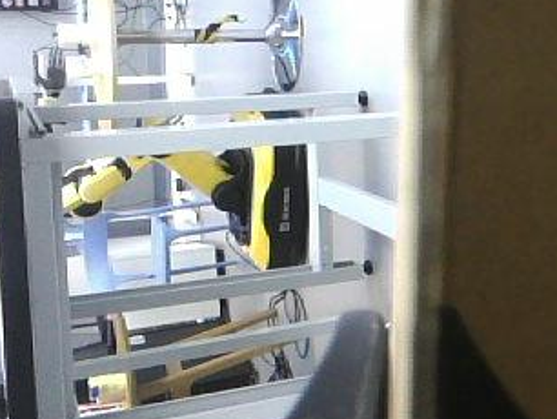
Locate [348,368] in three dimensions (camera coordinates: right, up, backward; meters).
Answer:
(0.008, -0.017, -0.100)

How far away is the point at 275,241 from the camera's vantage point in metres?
3.684

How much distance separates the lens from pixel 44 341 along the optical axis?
78.73 inches

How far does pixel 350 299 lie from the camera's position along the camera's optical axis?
3.428 m

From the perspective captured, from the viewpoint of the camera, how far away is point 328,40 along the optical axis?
3.177 m

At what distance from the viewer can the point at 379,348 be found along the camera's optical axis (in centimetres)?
10.5

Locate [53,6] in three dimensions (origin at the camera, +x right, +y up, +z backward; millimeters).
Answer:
(-1421, 1304, -5915)

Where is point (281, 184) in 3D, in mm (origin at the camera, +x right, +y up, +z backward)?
(11, 99, -3620)

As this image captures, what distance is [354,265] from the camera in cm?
329.5

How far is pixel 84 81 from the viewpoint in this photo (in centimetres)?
520.1

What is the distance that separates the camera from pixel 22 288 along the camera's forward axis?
76.90 inches

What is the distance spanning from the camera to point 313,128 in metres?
2.202
